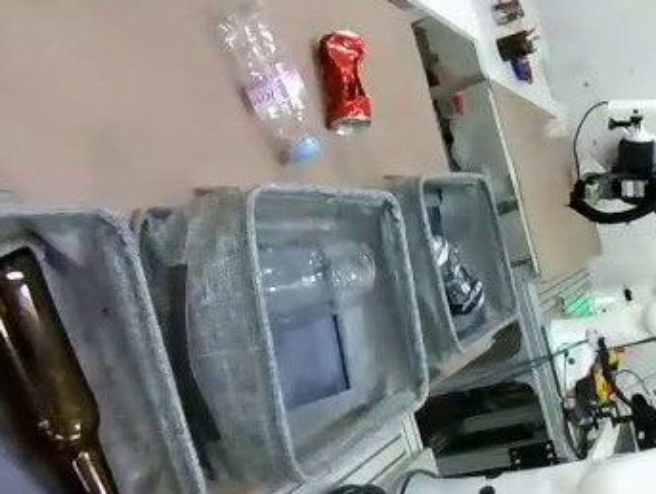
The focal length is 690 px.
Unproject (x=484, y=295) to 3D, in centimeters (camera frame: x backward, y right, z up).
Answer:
(-104.7, 24.1, -7.4)

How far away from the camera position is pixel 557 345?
1.94 meters

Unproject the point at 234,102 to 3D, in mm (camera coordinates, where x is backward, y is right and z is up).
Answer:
(-683, -95, 144)

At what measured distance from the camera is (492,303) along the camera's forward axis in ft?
3.39

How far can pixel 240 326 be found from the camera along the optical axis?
474 mm

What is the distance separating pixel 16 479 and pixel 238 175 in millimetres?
363

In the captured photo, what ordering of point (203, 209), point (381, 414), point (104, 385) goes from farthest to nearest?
point (381, 414) → point (203, 209) → point (104, 385)

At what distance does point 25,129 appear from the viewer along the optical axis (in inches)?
18.17

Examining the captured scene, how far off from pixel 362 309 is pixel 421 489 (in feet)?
1.32

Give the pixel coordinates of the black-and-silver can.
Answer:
[456,282]

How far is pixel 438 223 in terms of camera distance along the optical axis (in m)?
1.01

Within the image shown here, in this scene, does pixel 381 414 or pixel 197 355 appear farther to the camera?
pixel 381 414

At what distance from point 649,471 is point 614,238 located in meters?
2.61

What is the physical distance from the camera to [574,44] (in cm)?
334.6

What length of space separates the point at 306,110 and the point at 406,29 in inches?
16.73

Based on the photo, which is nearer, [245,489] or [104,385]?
[104,385]

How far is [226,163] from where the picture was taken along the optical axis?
2.128ft

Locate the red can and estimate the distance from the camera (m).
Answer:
(341, 83), 0.827 m

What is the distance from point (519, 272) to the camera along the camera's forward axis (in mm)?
1905
